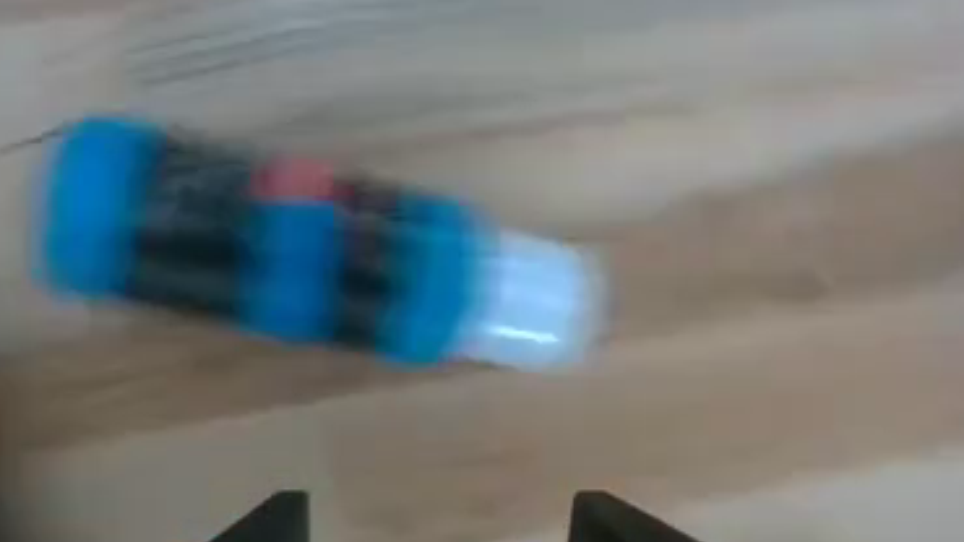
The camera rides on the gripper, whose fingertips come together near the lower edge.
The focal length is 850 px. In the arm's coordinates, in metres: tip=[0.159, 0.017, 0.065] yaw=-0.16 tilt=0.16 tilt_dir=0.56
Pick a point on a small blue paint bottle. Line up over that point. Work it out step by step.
Small blue paint bottle: at (308, 259)
Going straight down, the gripper lands at: (382, 367)
Error right in the picture ≈ -0.017 m
Error up in the picture ≈ 0.029 m
Picture right, in the arm's axes = (cos(yaw), sin(yaw)) = (cos(-0.16), sin(-0.16)) = (0.987, -0.159)
Picture up, in the arm's axes = (-sin(yaw), cos(yaw)) = (0.159, 0.987)
Move = error right × picture right + error up × picture up = -0.017 × (0.987, -0.159) + 0.029 × (0.159, 0.987) = (-0.012, 0.031) m
Goal = tip + move = (0.159, 0.017) + (-0.012, 0.031) = (0.147, 0.048) m
Length of the move = √((-0.012)² + 0.031²) = 0.033 m
Lined up to begin with (within 0.02 m)? 0.033 ≥ 0.02, so no
